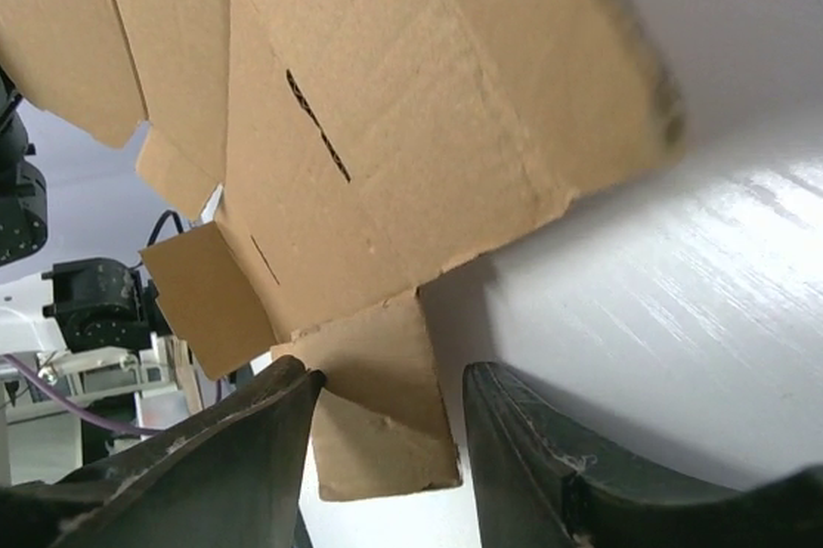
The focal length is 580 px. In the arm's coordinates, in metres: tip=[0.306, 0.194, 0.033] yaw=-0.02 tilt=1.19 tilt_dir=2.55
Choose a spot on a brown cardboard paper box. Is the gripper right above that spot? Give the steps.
Brown cardboard paper box: pixel (417, 136)
Spot straight below the gripper: (388, 366)
Gap right in the picture ≈ 0.011 m
Gap up in the picture ≈ 0.057 m
Picture right, in the arm's axes = (cos(yaw), sin(yaw)) = (cos(-0.02), sin(-0.02)) = (1.000, -0.020)
Picture up, in the arm's axes = (-sin(yaw), cos(yaw)) = (0.020, 1.000)
Move = gap right × picture right + gap up × picture up = 0.011 × (1.000, -0.020) + 0.057 × (0.020, 1.000) = (0.012, 0.057) m
New position = tip + move = (0.306, 0.194) + (0.012, 0.057) = (0.318, 0.251) m
Length of the move = √(0.012² + 0.057²) = 0.058 m
Lined up (within 0.02 m)? 0.058 ≥ 0.02, so no
